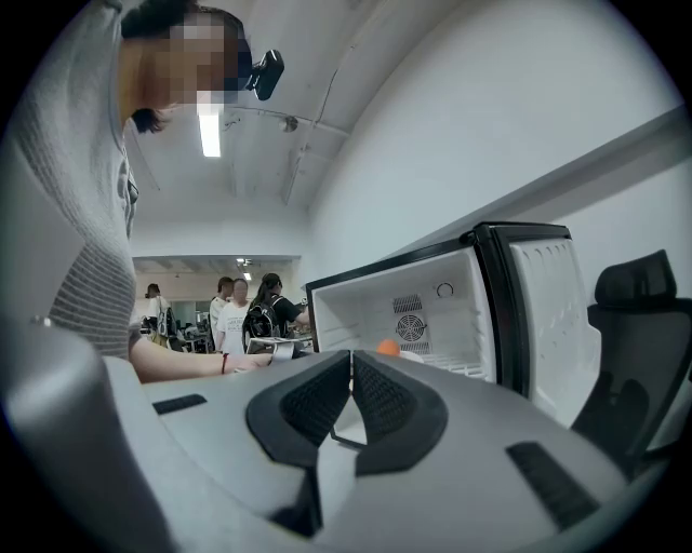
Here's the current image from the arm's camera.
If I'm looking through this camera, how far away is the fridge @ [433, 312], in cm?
45.0 centimeters.

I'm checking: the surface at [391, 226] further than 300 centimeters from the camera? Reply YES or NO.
NO.

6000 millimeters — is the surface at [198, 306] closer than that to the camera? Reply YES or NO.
YES.

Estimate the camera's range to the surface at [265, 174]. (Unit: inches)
89.0 inches.

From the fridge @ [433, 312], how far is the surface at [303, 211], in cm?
317.4 centimeters.

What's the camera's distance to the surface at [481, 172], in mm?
603 millimeters.

